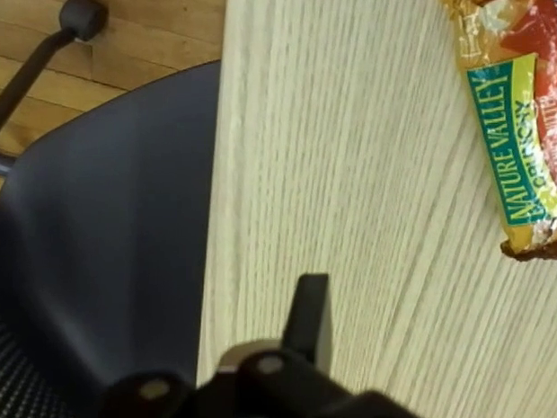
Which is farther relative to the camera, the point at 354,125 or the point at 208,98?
the point at 208,98

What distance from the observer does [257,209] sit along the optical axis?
0.301 metres

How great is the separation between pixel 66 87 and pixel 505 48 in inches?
41.32

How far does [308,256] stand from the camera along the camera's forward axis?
1.007 ft

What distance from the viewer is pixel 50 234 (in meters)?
0.727

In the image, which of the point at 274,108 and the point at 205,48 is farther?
the point at 205,48

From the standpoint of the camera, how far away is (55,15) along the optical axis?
110.7cm

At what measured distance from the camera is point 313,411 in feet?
0.322

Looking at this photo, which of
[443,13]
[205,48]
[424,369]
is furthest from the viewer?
[205,48]

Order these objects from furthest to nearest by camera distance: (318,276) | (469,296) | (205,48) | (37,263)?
(205,48) > (37,263) > (469,296) > (318,276)

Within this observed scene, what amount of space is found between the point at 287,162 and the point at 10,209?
519mm

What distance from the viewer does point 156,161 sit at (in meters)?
0.656

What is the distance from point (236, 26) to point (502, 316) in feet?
0.570

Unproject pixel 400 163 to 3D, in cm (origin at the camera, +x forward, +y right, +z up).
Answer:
(27.3, 5.1, 1.9)

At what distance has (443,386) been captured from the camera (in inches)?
12.82

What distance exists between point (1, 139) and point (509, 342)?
1.127m

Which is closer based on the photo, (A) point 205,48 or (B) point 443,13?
(B) point 443,13

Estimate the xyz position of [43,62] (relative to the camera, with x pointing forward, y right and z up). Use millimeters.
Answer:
(977, -316, 200)

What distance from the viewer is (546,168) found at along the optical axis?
0.753ft

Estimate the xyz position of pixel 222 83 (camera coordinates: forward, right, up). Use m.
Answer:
(0.276, -0.022, 0.051)

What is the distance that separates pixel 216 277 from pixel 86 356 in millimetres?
514

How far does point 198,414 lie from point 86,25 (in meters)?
1.022

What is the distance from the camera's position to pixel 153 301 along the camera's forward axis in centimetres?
74.5
